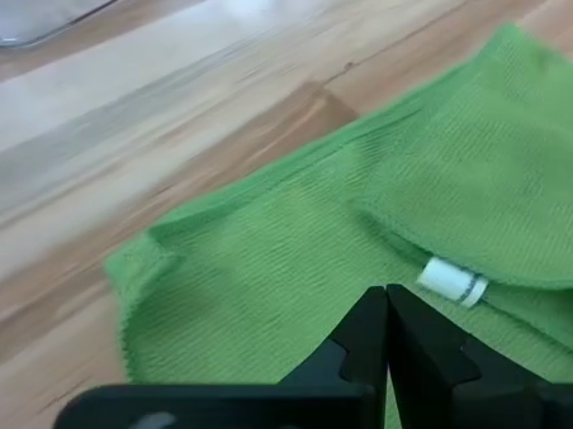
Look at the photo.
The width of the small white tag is 0.5 inches.
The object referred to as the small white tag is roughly 0.9 inches long.
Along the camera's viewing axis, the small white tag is 5.8 inches out.
